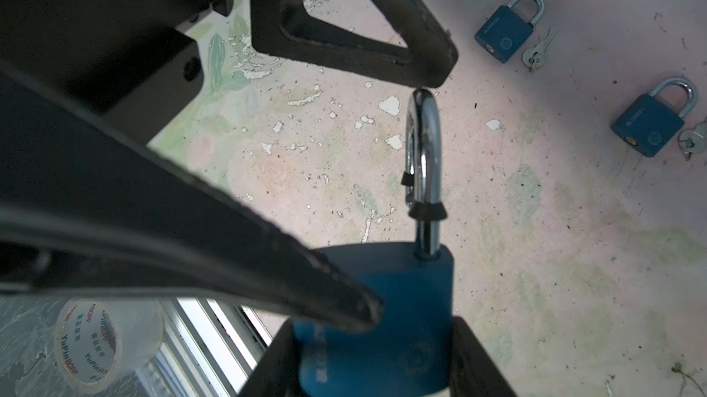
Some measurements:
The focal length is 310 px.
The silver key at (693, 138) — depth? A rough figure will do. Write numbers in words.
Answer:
twenty-six centimetres
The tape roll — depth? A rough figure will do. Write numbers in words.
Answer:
thirty-four centimetres
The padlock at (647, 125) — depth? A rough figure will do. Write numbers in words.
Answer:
twenty-five centimetres
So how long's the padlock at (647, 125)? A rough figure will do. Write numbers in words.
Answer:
seven centimetres
